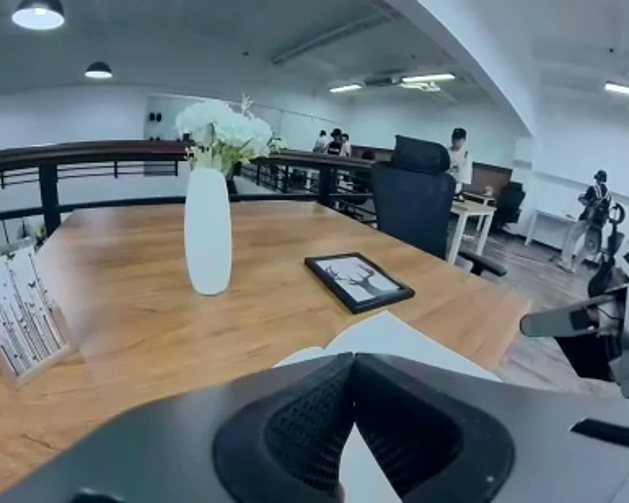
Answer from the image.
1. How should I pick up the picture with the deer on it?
Hold it by the frame's edges
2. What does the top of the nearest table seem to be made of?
Wood, or a wood-look laminate
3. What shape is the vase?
It is a tall, smooth, rounded cylinder that narrows slightly toward its ends.
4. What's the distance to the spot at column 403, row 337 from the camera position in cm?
~35.5 centimetres
